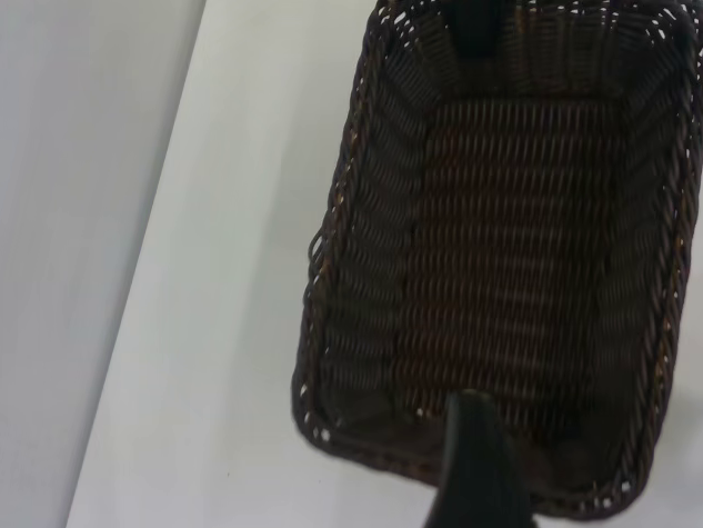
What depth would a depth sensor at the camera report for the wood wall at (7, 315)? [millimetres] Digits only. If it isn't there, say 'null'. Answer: null
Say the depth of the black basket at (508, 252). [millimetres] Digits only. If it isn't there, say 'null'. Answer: 561
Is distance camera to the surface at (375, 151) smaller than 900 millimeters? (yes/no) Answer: Yes
